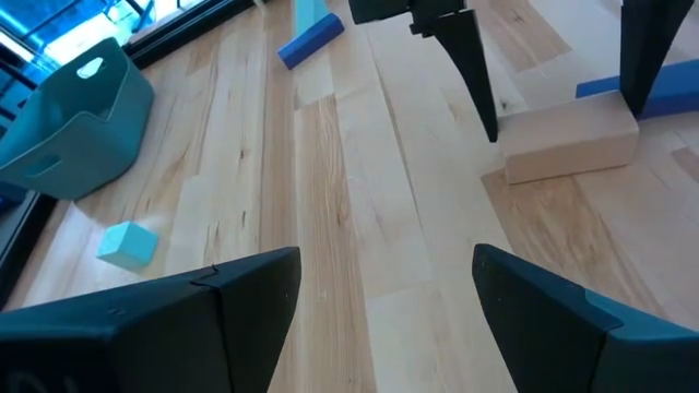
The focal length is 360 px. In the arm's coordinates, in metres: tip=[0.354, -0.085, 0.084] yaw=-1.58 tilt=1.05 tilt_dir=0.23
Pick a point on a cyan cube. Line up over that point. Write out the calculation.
Cyan cube: at (129, 241)
Going straight down, the gripper lands at: (447, 343)
Error right in the image ≈ -0.247 m
Error up in the image ≈ 0.103 m
Image right, in the arm's axes = (cos(yaw), sin(yaw)) = (cos(-1.58), sin(-1.58)) = (-0.009, -1.000)
Image up, in the arm's axes = (-sin(yaw), cos(yaw)) = (1.000, -0.009)
Move = error right * image right + error up * image up = -0.247 * (-0.009, -1.000) + 0.103 * (1.000, -0.009) = (0.105, 0.246) m
Goal = tip + move = (0.354, -0.085) + (0.105, 0.246) = (0.459, 0.161) m
Length of the move = sqrt(0.105^2 + 0.246^2) = 0.267 m
Lined up to begin with (within 0.02 m)? 0.267 >= 0.02, so no
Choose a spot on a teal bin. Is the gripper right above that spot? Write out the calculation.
Teal bin: at (71, 140)
Going straight down, the gripper lands at: (447, 343)
Error right in the image ≈ -0.333 m
Error up in the image ≈ 0.216 m
Image right, in the arm's axes = (cos(yaw), sin(yaw)) = (cos(-1.58), sin(-1.58)) = (-0.009, -1.000)
Image up, in the arm's axes = (-sin(yaw), cos(yaw)) = (1.000, -0.009)
Move = error right * image right + error up * image up = -0.333 * (-0.009, -1.000) + 0.216 * (1.000, -0.009) = (0.219, 0.331) m
Goal = tip + move = (0.354, -0.085) + (0.219, 0.331) = (0.573, 0.246) m
Length of the move = sqrt(0.219^2 + 0.331^2) = 0.397 m
Lined up (within 0.02 m)? 0.397 >= 0.02, so no
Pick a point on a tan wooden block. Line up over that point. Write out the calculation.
Tan wooden block: at (569, 138)
Going straight down, the gripper lands at: (447, 343)
Error right in the image ≈ 0.084 m
Error up in the image ≈ 0.087 m
Image right, in the arm's axes = (cos(yaw), sin(yaw)) = (cos(-1.58), sin(-1.58)) = (-0.009, -1.000)
Image up, in the arm's axes = (-sin(yaw), cos(yaw)) = (1.000, -0.009)
Move = error right * image right + error up * image up = 0.084 * (-0.009, -1.000) + 0.087 * (1.000, -0.009) = (0.086, -0.085) m
Goal = tip + move = (0.354, -0.085) + (0.086, -0.085) = (0.440, -0.170) m
Length of the move = sqrt(0.086^2 + (-0.085)^2) = 0.121 m
Lined up to begin with (within 0.02 m)? 0.121 >= 0.02, so no
